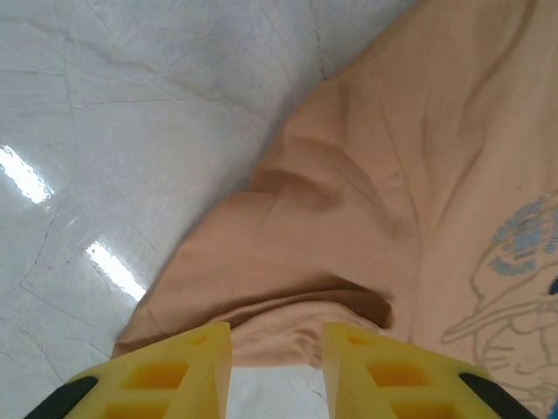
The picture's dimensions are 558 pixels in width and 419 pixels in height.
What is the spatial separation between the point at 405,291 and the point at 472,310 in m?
0.054

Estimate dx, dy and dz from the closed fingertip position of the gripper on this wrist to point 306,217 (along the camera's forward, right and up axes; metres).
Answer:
(0.053, 0.013, 0.032)

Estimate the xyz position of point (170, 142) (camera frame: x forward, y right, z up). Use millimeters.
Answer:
(129, -39, 26)

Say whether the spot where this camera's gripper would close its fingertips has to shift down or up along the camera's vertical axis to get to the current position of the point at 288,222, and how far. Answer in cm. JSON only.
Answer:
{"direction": "up", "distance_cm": 3.0}

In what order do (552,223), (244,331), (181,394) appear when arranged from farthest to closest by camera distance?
(552,223)
(244,331)
(181,394)

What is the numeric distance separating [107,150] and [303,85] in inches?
3.04

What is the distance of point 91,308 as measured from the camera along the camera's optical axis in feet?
0.490

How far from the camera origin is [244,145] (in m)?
0.135

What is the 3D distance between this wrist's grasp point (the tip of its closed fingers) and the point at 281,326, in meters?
0.078

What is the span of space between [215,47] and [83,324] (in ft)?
0.426

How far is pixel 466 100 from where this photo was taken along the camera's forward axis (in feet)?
0.479

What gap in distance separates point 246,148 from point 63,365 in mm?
132

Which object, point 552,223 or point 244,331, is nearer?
point 244,331

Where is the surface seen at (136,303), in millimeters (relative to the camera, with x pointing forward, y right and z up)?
(153, -62, -42)

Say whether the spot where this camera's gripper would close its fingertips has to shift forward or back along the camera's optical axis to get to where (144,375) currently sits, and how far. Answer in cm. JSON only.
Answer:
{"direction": "back", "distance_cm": 2.3}

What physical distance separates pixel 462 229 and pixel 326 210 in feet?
0.257

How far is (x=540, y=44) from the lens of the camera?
0.143 m

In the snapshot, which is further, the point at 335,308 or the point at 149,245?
the point at 335,308

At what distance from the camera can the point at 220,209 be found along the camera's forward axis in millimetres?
138

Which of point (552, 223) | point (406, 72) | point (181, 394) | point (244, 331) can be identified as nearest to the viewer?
point (181, 394)

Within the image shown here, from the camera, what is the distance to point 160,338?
15.9 centimetres

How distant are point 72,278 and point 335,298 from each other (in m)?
0.117

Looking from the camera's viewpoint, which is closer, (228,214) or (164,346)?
(164,346)

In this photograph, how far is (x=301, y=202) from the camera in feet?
0.469

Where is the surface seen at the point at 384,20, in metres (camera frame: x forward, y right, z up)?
(0.127, 0.041, 0.071)

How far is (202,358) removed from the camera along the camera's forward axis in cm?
7.0

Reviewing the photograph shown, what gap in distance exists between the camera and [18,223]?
0.129 metres
